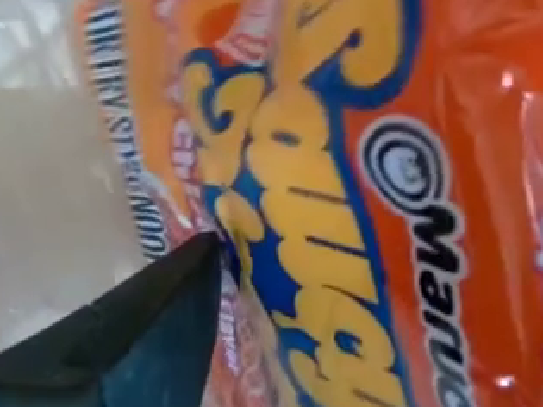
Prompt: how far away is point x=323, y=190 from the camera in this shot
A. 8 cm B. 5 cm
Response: A

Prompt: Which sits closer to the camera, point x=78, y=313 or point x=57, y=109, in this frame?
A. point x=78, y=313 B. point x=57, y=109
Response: A

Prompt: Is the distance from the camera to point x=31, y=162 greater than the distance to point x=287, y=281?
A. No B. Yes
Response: B

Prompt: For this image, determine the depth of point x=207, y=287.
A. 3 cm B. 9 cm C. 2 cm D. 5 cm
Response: B

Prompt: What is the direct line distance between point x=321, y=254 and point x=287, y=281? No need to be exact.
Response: 1 cm

